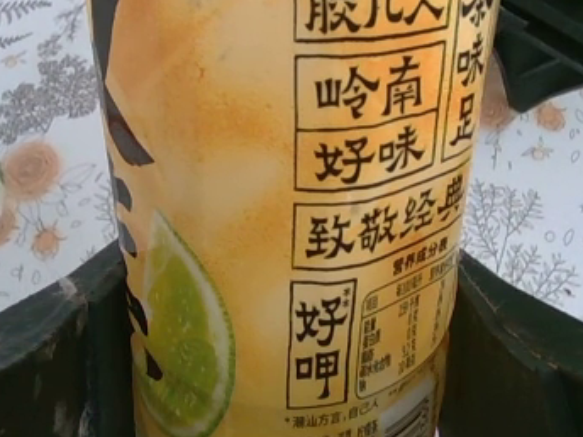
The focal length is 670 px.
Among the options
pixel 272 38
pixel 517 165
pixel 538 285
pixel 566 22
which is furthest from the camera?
pixel 517 165

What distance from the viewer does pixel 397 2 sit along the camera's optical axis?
6.9 cm

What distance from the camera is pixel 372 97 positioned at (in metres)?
0.073

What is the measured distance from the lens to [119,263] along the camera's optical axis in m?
0.110

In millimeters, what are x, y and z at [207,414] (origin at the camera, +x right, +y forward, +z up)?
(-11, 93, -26)

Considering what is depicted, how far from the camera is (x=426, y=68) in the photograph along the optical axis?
0.244 feet

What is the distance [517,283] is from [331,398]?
1.088ft

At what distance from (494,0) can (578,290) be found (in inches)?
13.85

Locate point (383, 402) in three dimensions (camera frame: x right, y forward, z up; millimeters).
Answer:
(13, 94, -25)

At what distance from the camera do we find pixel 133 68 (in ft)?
0.248

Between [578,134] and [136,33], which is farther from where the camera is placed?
[578,134]

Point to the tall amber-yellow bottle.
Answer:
(307,124)

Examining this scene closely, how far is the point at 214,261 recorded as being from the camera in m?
0.082

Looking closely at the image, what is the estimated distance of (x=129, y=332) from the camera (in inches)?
3.54

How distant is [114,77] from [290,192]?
0.084ft

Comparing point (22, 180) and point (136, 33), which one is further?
point (22, 180)

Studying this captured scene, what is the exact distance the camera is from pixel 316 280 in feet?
0.270

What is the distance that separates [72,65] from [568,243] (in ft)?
1.157
